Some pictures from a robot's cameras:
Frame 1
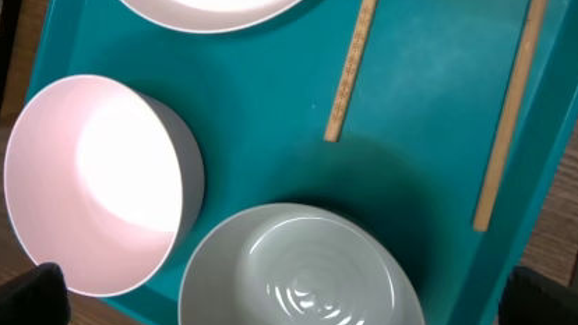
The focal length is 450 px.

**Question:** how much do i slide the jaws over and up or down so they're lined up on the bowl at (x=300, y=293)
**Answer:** 0.010 meters right, 0.120 meters down.

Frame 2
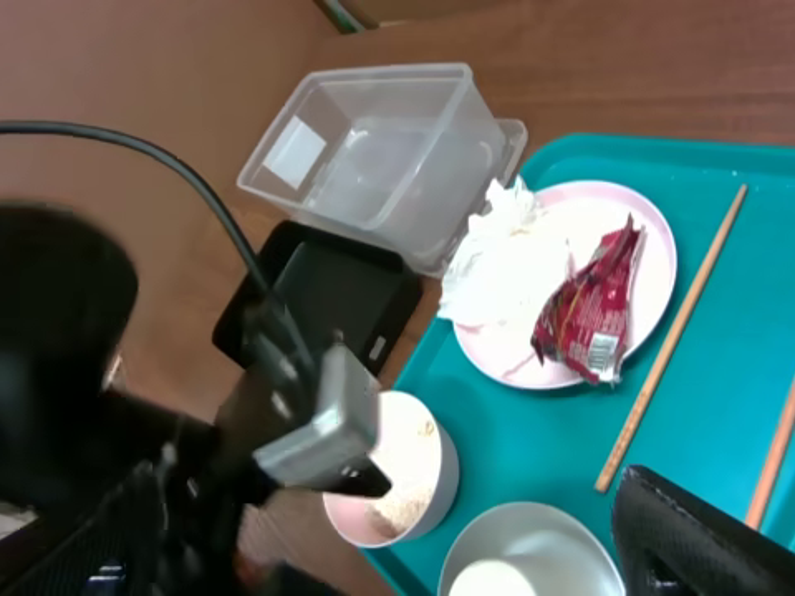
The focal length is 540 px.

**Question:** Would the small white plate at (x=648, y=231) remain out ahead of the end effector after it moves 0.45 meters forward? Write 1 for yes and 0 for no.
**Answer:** 0

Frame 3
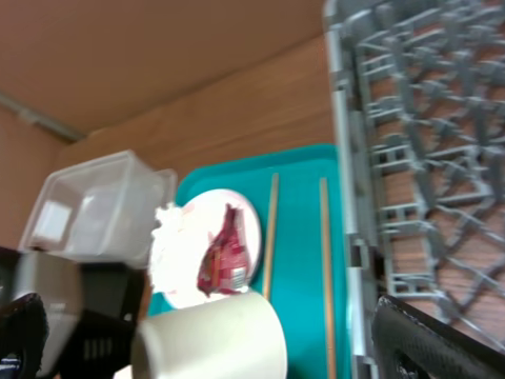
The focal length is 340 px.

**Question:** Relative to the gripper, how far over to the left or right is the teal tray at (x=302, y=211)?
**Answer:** 0.119 meters right.

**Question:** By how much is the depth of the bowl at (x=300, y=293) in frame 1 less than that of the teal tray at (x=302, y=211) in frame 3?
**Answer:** 0.188 meters.

